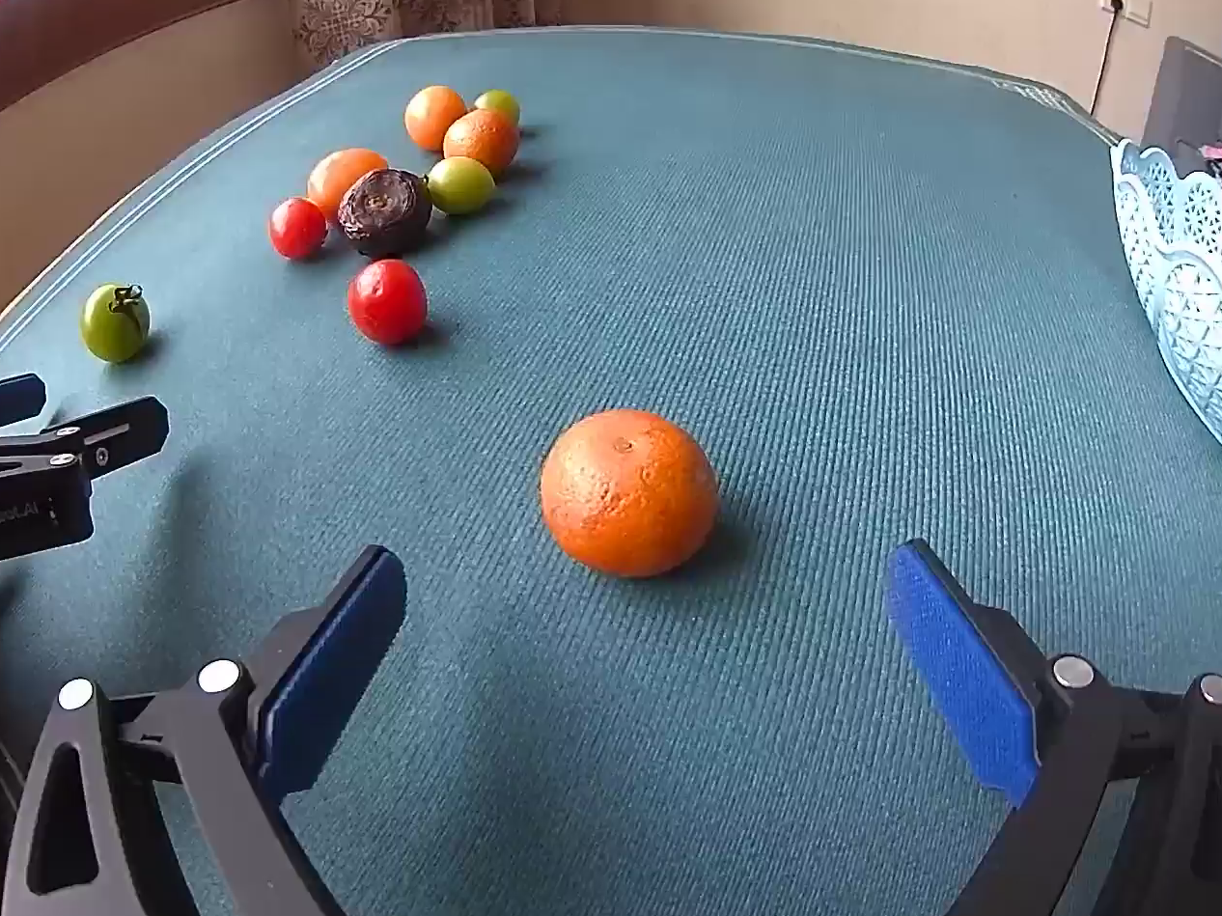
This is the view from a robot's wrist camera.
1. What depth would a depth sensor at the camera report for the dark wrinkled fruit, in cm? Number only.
22.8
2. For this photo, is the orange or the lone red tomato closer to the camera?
orange
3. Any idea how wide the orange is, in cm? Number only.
3.9
